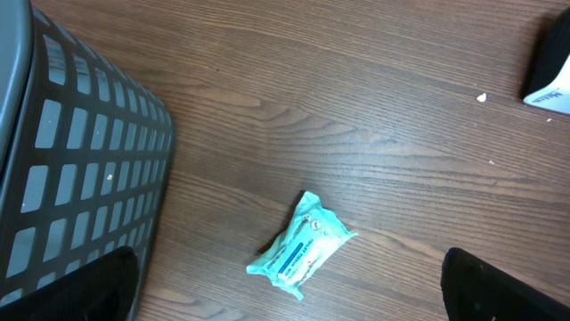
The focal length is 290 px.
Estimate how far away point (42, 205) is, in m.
0.18
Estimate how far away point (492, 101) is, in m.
0.38
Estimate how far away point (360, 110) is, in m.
0.38
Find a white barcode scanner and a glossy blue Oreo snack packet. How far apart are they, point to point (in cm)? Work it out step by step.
White barcode scanner: pixel (549, 86), depth ≈ 32.3 cm
Glossy blue Oreo snack packet: pixel (315, 234), depth ≈ 35.3 cm
Gap in the image plane ≈ 31.3 cm
Depth gap = 35.3 - 32.3 = 3.0 cm
Straight-line distance = √(gap in the image plane² + depth gap²) = √(31.3² + 3.0²) = 31.4 cm
